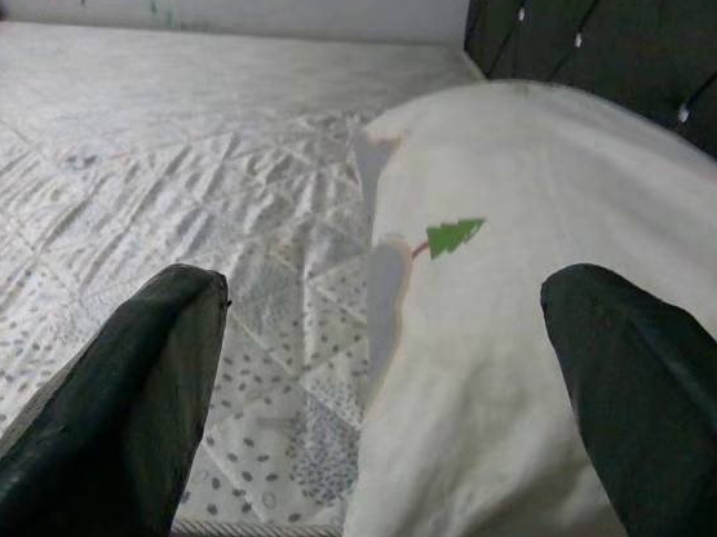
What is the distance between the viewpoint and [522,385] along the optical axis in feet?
0.947

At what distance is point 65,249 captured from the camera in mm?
557

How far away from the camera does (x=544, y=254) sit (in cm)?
33.5

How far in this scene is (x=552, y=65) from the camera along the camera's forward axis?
816 millimetres

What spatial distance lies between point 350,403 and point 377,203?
189mm

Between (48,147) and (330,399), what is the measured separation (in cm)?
61.5

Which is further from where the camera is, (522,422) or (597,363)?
(522,422)

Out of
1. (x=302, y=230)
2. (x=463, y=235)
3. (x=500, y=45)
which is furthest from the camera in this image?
(x=500, y=45)

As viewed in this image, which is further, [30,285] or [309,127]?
[309,127]

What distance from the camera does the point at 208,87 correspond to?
101.1cm

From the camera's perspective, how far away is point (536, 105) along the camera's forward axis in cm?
51.1

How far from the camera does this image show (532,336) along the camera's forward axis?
300 mm

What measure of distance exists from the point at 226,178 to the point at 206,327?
65.6 centimetres

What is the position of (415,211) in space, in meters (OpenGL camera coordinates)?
(0.047, 0.047, -0.432)

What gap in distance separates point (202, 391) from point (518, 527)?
251 millimetres

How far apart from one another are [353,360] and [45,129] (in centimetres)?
66.7

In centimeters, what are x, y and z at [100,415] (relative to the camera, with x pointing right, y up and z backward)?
(-2.9, -1.6, -5.8)

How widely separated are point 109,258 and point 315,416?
0.297m

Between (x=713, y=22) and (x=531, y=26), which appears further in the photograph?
(x=531, y=26)

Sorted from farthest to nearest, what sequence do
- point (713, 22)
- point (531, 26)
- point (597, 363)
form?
point (531, 26)
point (713, 22)
point (597, 363)

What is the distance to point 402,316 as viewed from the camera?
1.150ft

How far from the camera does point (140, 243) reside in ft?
1.890

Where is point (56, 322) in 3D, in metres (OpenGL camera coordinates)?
(-0.273, -0.048, -0.469)
